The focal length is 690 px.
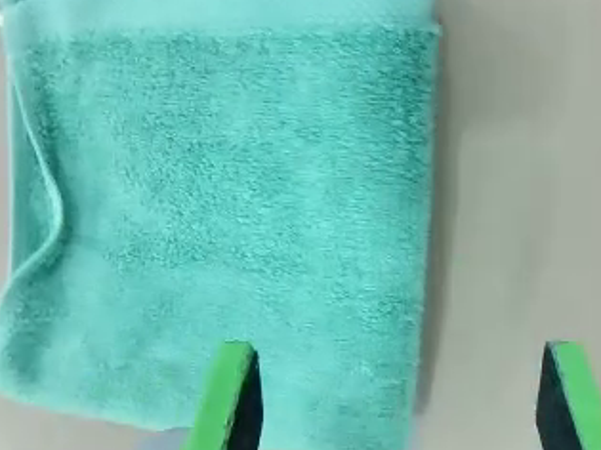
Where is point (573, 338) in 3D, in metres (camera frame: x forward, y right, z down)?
(0.234, 0.097, 0.042)

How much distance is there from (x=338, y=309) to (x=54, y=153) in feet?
0.402

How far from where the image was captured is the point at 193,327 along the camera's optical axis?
0.834ft

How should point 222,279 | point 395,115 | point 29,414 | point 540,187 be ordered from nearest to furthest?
point 395,115, point 540,187, point 222,279, point 29,414

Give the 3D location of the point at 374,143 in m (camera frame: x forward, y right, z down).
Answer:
(0.210, 0.023, -0.025)

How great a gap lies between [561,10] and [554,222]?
72mm

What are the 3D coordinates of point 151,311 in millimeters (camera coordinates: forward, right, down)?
(258, -57, 33)

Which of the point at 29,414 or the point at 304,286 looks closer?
the point at 304,286

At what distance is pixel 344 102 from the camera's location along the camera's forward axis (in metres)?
0.209

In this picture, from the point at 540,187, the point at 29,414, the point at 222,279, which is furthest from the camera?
the point at 29,414

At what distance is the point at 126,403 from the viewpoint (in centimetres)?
26.1

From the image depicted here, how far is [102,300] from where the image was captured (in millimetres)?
262

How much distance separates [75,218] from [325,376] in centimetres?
11.2

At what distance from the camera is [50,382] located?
0.263 meters

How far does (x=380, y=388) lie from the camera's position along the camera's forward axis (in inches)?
9.33

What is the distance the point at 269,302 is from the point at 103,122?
89 millimetres

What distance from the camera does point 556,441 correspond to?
11.8 cm

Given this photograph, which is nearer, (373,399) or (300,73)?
(300,73)

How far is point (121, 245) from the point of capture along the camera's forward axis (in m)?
0.257

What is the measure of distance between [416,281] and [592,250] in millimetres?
63

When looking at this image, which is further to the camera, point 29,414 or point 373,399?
point 29,414

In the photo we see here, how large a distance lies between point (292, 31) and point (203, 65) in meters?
0.036

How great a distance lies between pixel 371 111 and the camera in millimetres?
207
